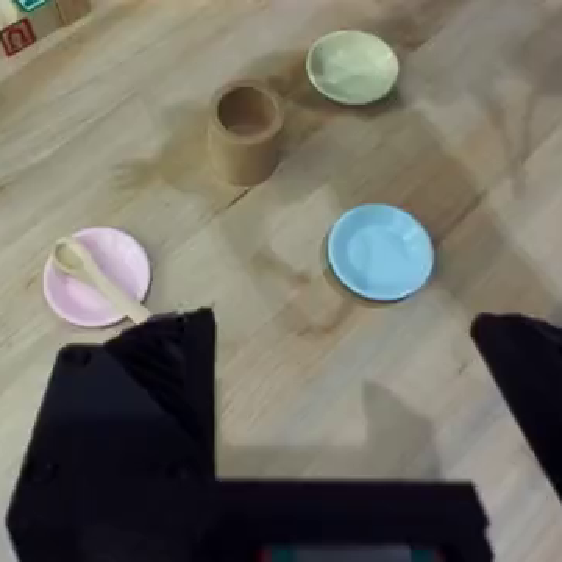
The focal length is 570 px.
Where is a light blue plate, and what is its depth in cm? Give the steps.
Position in the image: (380, 239)
Edges: (328, 252), (433, 252)
Span in the image = 433 − 328 = 105 px
True span ≈ 7.9 cm
Depth = focal length × true span / span in the image = 570 × 7.9 / 105 = 42.9 cm
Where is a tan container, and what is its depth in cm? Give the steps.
Position in the image: (247, 111)
Edges: (238, 185), (251, 81)
Span in the image = √((251 − 238)² + (185 − 81)²) = 105 px
True span ≈ 7.8 cm
Depth = focal length × true span / span in the image = 570 × 7.8 / 105 = 42.3 cm
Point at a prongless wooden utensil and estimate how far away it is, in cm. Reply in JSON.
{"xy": [71, 255], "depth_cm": 42.4}
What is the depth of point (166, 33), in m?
0.519
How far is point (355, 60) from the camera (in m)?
0.501
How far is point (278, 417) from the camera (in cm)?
39.6
